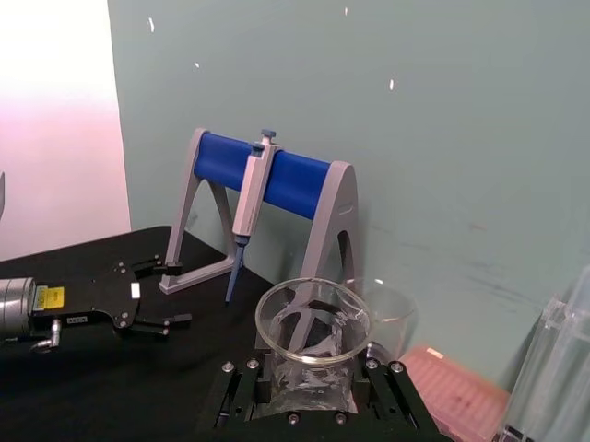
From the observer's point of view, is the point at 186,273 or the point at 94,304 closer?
the point at 94,304

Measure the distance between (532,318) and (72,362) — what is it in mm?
544

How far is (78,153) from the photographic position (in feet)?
3.14

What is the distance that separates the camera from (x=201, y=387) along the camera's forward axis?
0.44 metres

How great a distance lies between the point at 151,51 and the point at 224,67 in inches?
10.83

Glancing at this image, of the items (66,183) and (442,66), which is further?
(66,183)

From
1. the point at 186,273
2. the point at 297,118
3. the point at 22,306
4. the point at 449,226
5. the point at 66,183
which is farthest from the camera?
the point at 66,183

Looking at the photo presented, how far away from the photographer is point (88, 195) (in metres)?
1.01

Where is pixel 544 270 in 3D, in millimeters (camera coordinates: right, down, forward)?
(253, 49, 362)

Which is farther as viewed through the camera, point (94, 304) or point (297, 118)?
point (297, 118)

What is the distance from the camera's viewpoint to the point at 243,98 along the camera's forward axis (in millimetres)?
625

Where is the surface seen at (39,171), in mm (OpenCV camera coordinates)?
(-641, -126, 910)

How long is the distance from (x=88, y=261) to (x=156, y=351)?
31.8 cm

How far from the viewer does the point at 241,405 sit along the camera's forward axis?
11.9 centimetres

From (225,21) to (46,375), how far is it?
1.930 ft

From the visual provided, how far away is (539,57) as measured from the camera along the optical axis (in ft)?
1.07

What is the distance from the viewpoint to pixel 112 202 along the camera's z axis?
3.482 ft

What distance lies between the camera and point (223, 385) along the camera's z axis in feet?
0.43

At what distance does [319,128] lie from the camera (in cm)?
52.4

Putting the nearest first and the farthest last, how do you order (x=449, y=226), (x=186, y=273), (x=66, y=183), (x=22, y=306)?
1. (x=22, y=306)
2. (x=449, y=226)
3. (x=186, y=273)
4. (x=66, y=183)

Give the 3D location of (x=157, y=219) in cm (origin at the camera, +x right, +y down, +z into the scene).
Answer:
(-36.4, -0.4, 97.4)

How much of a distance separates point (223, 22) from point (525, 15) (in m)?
0.47

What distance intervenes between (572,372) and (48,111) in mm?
1108
